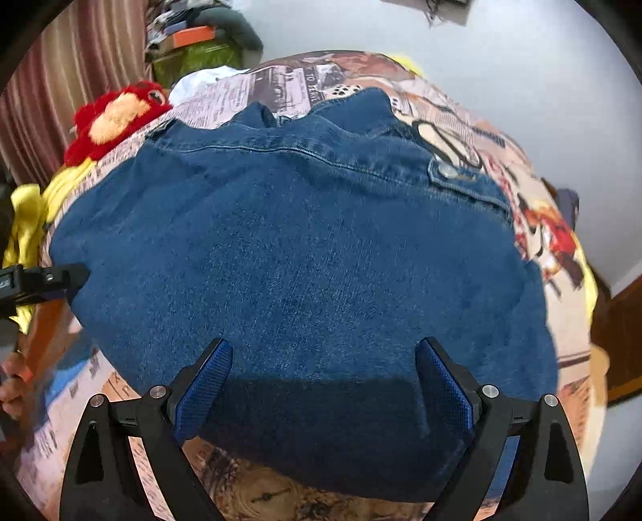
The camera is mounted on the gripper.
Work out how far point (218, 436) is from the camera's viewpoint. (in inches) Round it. Roughly 4 in from the viewpoint.
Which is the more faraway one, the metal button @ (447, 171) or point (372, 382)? The metal button @ (447, 171), I'd say.
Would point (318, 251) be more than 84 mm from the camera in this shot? Yes.
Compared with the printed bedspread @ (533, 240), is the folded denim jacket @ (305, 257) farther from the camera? No.
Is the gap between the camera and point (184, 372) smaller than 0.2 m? Yes.
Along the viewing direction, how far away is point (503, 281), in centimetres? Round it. 13 cm.
